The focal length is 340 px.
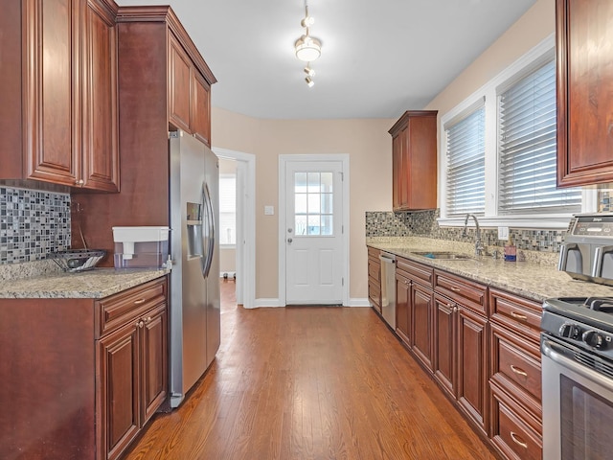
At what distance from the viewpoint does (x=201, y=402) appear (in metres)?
2.26

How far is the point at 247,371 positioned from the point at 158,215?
1.42 m

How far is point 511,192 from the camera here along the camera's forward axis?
2654mm

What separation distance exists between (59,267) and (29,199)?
419mm

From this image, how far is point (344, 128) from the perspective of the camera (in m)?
4.80

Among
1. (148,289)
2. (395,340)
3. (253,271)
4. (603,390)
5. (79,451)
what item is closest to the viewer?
(603,390)

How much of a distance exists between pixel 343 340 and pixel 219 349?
1195mm

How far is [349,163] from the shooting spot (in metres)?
4.80

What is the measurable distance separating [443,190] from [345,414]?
2.66 metres

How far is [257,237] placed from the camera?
473 cm

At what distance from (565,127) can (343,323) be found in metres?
2.97

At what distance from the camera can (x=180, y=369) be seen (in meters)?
2.17

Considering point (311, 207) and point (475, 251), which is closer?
point (475, 251)

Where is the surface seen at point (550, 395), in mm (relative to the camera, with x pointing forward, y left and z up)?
(1250, -889, -603)

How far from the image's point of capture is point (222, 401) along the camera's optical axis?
2262 mm

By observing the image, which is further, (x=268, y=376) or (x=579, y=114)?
(x=268, y=376)

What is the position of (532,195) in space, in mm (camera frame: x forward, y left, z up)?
(2416, -1591, 247)

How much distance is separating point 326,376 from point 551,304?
178 cm

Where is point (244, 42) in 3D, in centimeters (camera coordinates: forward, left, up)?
(277, 50, 151)

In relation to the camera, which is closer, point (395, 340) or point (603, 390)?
point (603, 390)

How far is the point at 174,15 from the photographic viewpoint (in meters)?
2.14

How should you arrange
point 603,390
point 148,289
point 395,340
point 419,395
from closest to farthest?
point 603,390 → point 148,289 → point 419,395 → point 395,340

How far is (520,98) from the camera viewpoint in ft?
8.23
